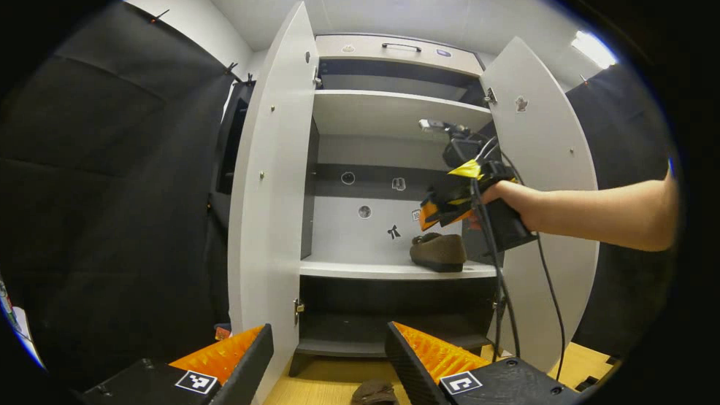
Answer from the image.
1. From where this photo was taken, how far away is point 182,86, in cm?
About 59.6 cm.
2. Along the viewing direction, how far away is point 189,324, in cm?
Close to 60.1 cm.
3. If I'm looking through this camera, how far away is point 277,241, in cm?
Estimated at 28.7 cm.
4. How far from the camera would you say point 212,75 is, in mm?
About 763 mm.
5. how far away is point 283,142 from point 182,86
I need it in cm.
About 77.3 cm apart.
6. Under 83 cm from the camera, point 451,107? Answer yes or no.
yes
